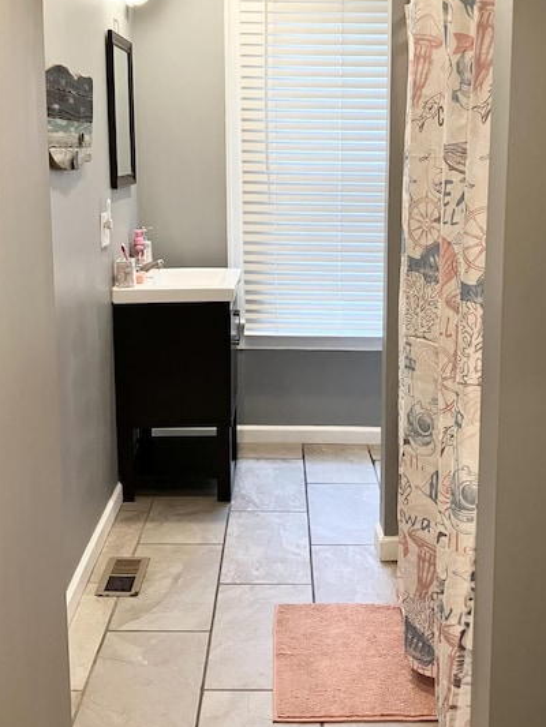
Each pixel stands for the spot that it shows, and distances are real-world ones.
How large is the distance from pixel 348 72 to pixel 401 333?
2032mm

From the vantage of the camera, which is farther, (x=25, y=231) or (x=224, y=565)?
(x=224, y=565)

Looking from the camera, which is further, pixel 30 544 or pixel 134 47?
pixel 134 47

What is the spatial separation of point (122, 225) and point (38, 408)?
2.38 metres

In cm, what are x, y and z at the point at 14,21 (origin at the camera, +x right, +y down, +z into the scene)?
(-42, -56, 142)

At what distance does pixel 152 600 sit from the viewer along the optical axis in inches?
121

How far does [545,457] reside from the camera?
163cm

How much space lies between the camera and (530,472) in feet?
5.37

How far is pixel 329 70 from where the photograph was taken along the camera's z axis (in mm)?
4166

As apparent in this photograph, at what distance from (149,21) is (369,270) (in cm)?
159

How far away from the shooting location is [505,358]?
1.59 m

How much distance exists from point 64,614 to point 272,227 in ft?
9.19

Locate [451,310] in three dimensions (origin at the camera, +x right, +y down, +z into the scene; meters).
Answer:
(0.41, -0.12, 2.06)

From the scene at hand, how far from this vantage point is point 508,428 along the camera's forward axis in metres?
1.62

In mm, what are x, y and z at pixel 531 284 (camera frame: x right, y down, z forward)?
(457, -140, 1567)

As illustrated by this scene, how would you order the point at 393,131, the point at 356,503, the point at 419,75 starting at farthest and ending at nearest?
the point at 356,503
the point at 393,131
the point at 419,75

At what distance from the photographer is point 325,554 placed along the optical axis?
3.42 metres

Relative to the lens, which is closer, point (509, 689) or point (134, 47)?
point (509, 689)

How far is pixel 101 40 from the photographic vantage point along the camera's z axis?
337 centimetres

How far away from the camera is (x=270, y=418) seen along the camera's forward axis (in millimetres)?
4587

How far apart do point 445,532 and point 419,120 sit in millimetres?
1077

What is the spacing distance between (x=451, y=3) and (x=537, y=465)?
104 cm

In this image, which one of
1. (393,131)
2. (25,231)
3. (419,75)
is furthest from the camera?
(393,131)
